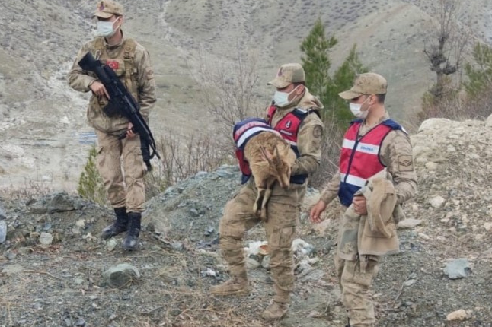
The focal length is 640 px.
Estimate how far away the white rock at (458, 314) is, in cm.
471.1
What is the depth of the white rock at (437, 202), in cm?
690.2
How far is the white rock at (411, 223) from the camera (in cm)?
661.7
